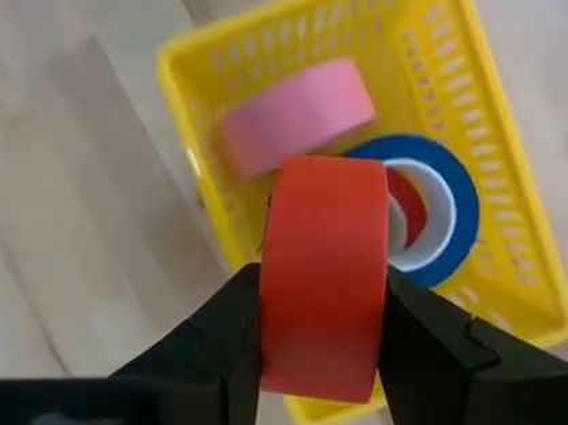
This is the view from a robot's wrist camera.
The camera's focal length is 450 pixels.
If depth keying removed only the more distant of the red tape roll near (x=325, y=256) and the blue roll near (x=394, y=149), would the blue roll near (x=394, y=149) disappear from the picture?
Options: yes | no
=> yes
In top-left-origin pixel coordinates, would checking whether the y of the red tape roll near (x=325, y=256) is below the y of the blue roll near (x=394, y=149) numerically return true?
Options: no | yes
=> no
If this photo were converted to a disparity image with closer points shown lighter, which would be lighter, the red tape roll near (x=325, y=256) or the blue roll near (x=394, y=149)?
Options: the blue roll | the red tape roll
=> the red tape roll
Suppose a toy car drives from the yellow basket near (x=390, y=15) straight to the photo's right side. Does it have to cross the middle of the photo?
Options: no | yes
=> no
